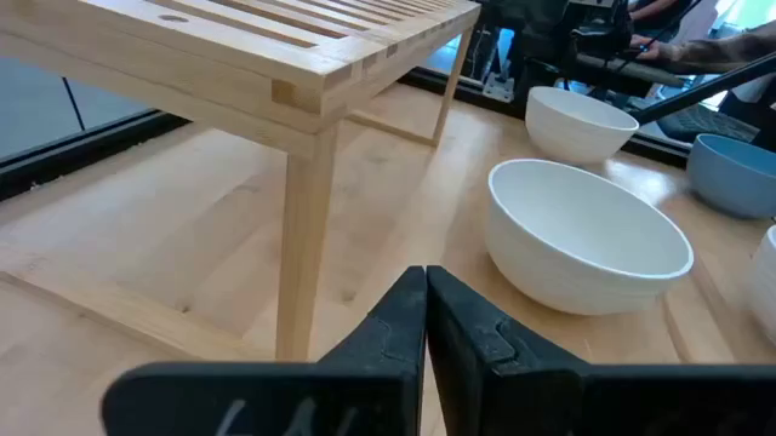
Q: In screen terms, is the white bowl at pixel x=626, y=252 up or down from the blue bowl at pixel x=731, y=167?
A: down
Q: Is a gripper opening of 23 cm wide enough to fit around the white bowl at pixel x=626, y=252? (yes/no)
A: yes
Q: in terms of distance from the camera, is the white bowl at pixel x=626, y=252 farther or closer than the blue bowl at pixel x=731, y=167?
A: closer
